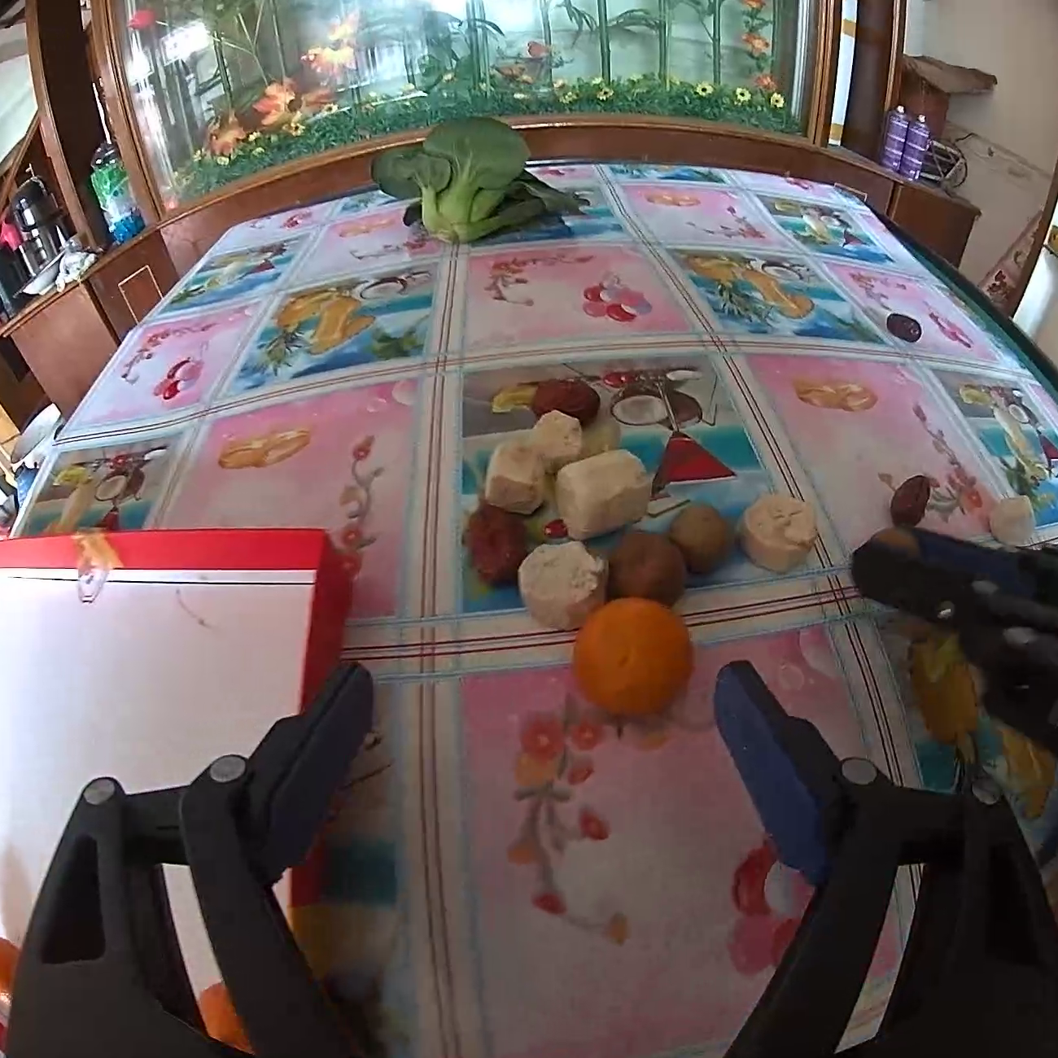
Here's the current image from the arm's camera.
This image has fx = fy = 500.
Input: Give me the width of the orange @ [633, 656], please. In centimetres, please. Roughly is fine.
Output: 3
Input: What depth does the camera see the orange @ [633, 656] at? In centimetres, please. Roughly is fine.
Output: 12
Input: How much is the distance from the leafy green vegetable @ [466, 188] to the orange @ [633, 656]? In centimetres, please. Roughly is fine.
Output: 33
